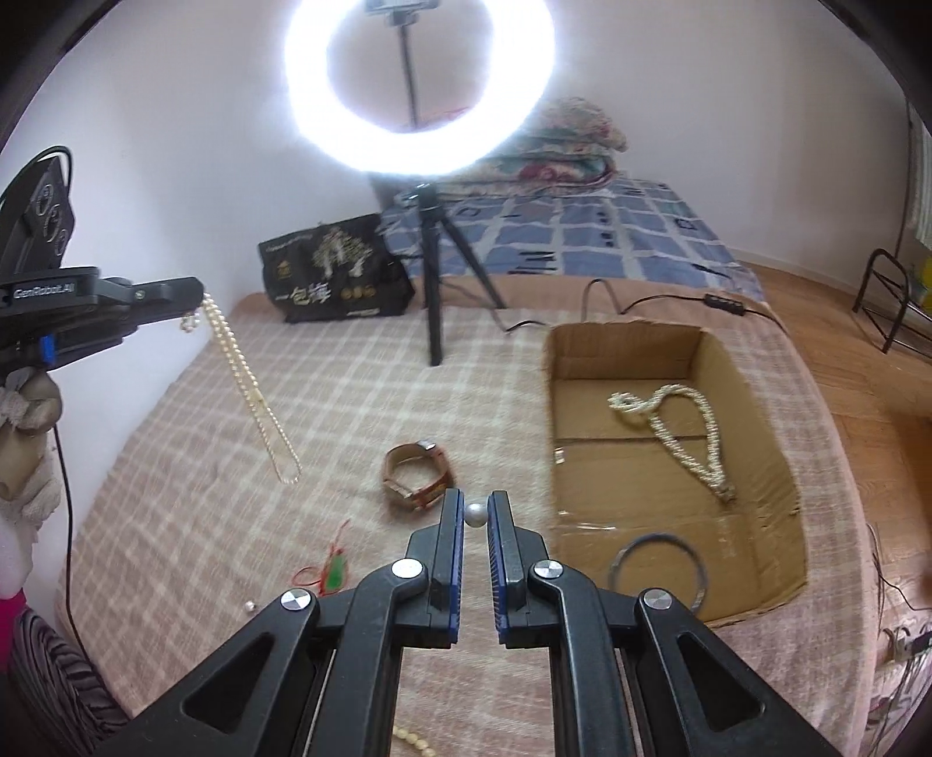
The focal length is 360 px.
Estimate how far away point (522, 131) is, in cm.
78.9
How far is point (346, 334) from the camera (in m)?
0.483
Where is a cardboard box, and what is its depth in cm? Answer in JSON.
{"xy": [619, 487], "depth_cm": 25.9}
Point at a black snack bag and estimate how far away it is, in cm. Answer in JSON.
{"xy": [331, 272], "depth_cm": 47.0}
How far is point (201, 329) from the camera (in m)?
0.543
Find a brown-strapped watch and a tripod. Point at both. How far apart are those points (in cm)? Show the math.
Brown-strapped watch: at (422, 450), depth: about 30.8 cm
Tripod: at (431, 213), depth: about 35.1 cm
Offset across the image: about 24.8 cm
Depth offset = 35.1 - 30.8 = 4.3 cm
Total distance = sqrt(offset across the image^2 + depth offset^2) = sqrt(24.8^2 + 4.3^2) = 25.2 cm
